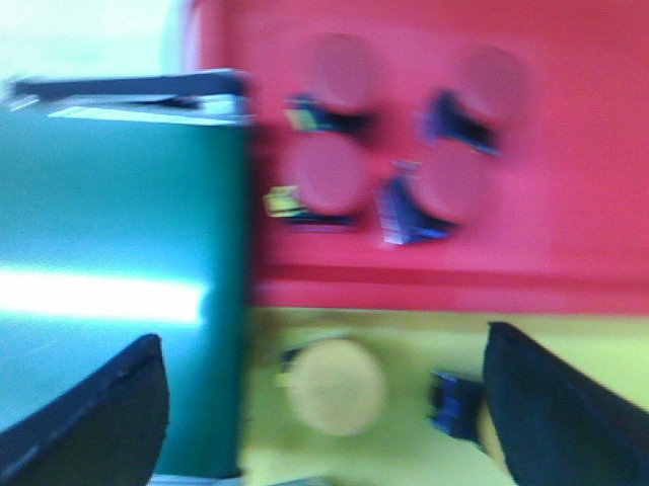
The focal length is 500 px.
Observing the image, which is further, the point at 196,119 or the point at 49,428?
the point at 196,119

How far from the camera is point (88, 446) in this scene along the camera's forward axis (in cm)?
7.8

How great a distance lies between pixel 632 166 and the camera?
1.071 feet

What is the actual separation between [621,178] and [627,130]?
0.034 metres

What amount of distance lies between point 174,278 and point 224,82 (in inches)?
3.60

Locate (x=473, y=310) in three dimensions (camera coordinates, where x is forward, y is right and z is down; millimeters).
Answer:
(265, 80, 42)

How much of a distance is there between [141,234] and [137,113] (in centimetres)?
5.4

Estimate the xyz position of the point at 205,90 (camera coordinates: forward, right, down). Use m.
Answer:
(0.226, -0.052, -0.064)

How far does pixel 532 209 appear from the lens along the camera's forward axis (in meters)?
0.312

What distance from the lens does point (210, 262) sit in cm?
21.5

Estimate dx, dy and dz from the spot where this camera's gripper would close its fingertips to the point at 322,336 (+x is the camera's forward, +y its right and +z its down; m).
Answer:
(0.167, -0.002, 0.028)

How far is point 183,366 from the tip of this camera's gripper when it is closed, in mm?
110

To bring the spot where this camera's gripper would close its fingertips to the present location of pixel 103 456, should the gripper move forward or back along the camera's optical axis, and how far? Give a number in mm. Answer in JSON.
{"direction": "back", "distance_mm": 33}

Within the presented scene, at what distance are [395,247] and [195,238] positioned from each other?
12.8cm

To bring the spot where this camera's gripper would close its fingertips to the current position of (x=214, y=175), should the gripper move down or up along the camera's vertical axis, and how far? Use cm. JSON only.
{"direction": "up", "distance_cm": 5.7}

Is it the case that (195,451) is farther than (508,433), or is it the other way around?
(195,451)

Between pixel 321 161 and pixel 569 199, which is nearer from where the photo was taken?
pixel 321 161

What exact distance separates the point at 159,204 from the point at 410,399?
0.176 meters

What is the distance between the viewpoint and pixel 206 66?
0.889 ft

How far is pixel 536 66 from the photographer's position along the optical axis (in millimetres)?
331

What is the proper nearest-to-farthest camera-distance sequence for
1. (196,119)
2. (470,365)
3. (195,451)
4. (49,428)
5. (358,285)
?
(49,428) < (195,451) < (196,119) < (358,285) < (470,365)

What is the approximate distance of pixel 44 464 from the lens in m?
0.067

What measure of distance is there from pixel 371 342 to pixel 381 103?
0.147 meters

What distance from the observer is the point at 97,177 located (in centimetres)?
21.3

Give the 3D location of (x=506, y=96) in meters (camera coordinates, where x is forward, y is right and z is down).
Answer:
(0.236, 0.087, -0.063)

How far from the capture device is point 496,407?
0.355 feet

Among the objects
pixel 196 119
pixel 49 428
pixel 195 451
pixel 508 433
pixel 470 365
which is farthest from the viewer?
pixel 470 365
